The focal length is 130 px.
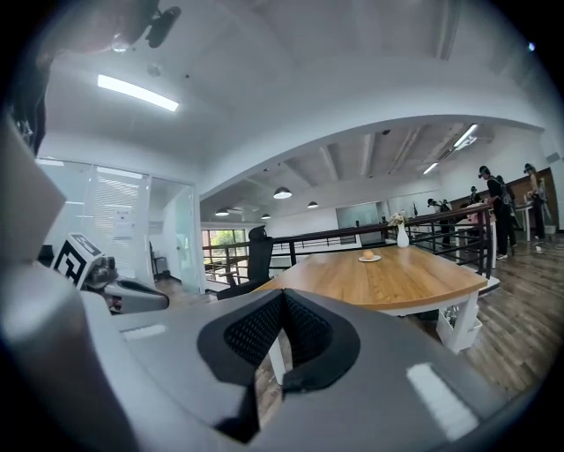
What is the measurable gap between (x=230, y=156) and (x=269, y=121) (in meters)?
1.00

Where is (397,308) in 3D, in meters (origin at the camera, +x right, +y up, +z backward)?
(0.381, -0.283, -0.319)

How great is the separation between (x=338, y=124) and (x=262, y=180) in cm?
476.8

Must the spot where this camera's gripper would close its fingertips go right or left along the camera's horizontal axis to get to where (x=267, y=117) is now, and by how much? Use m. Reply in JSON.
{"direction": "left", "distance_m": 0.275}

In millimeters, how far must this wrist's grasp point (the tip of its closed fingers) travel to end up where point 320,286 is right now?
560

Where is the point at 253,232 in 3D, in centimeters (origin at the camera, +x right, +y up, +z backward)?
(-37.7, -10.3, -162.5)

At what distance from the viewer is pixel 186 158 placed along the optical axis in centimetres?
253.2

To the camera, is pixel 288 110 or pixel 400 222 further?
pixel 288 110

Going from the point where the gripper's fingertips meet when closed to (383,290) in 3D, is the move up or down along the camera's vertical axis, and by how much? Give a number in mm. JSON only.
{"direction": "down", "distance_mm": 201}

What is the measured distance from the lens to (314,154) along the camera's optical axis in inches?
169.85

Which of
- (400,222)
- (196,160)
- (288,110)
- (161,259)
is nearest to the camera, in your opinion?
(400,222)

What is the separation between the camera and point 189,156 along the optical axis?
258.3 cm

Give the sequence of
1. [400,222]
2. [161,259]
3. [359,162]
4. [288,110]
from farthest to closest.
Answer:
[359,162]
[161,259]
[288,110]
[400,222]

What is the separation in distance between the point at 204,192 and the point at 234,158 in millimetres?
1083

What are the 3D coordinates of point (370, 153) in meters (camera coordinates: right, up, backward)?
(3.043, 2.493, -3.837)

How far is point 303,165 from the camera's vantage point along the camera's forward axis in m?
5.00

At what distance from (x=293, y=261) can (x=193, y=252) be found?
7.235 feet

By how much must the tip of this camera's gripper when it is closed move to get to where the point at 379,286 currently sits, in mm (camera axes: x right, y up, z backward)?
(402, -203, -343)

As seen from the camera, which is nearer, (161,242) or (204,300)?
(204,300)

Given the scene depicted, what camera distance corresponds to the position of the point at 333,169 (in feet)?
17.40

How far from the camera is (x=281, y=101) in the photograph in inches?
71.00

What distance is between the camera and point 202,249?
2.62 m

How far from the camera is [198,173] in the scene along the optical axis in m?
2.79

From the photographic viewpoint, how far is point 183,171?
2466 mm

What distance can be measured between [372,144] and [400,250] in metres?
4.09

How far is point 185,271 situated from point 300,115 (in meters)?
3.96
